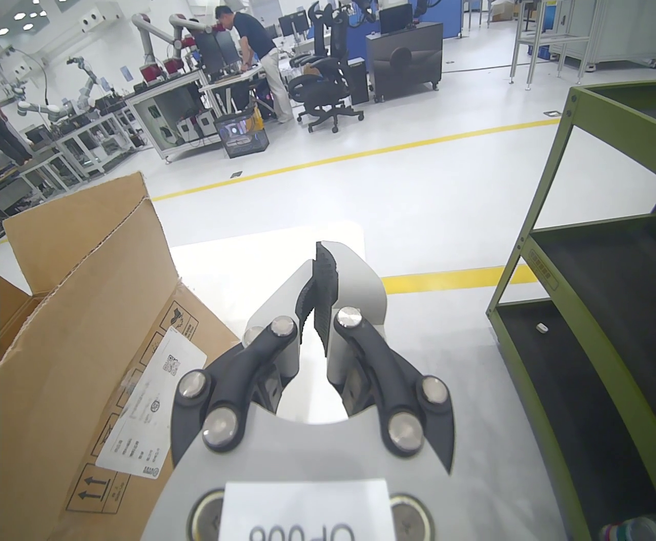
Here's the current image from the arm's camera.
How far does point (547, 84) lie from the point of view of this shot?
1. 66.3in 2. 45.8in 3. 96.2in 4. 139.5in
3.
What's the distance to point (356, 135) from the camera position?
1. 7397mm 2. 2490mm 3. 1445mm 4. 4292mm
2.
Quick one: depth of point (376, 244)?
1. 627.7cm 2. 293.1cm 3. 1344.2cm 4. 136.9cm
4.
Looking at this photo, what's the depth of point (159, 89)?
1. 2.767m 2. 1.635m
1.
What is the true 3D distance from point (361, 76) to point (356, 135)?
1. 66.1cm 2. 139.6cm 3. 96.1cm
3.
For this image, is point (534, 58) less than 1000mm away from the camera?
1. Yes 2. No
2.
